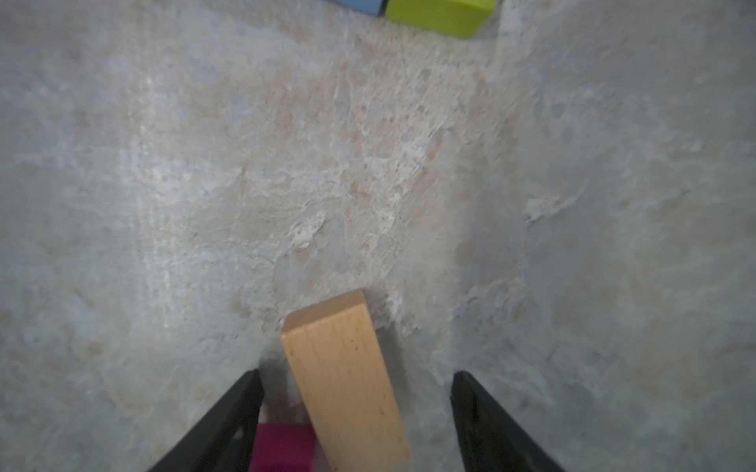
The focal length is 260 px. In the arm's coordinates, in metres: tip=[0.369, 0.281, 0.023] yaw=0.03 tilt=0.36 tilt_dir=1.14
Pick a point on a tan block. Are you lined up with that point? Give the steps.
Tan block: pixel (343, 376)
Going straight down, the gripper lands at: (363, 387)
Gap right in the picture ≈ -0.007 m
Gap up in the picture ≈ 0.006 m
Picture right, in the arm's axes = (cos(yaw), sin(yaw)) = (cos(0.03), sin(0.03)) = (1.000, 0.030)
Picture up, in the arm's axes = (-sin(yaw), cos(yaw)) = (-0.030, 1.000)
Move = gap right × picture right + gap up × picture up = -0.007 × (1.000, 0.030) + 0.006 × (-0.030, 1.000) = (-0.007, 0.006) m
Target = tip + move = (0.369, 0.281) + (-0.007, 0.006) = (0.362, 0.287) m
Length of the move = √((-0.007)² + 0.006²) = 0.009 m
Lined up (within 0.02 m)? 0.009 < 0.02, so yes
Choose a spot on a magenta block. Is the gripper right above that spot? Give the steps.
Magenta block: pixel (282, 447)
Going straight down, the gripper lands at: (363, 387)
Gap right in the picture ≈ -0.029 m
Gap up in the picture ≈ -0.020 m
Picture right, in the arm's axes = (cos(yaw), sin(yaw)) = (cos(0.03), sin(0.03)) = (1.000, 0.030)
Picture up, in the arm's axes = (-sin(yaw), cos(yaw)) = (-0.030, 1.000)
Move = gap right × picture right + gap up × picture up = -0.029 × (1.000, 0.030) + (-0.020) × (-0.030, 1.000) = (-0.028, -0.021) m
Target = tip + move = (0.369, 0.281) + (-0.028, -0.021) = (0.341, 0.260) m
Length of the move = √((-0.028)² + (-0.021)²) = 0.035 m
Lined up (within 0.02 m)? 0.035 ≥ 0.02, so no
